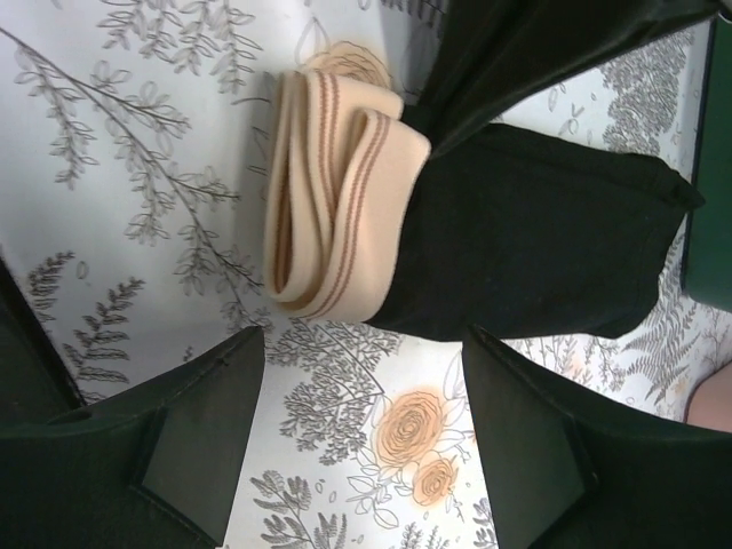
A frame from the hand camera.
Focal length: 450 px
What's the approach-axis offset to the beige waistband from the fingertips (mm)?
33 millimeters
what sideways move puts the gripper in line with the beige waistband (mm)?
5 millimeters left
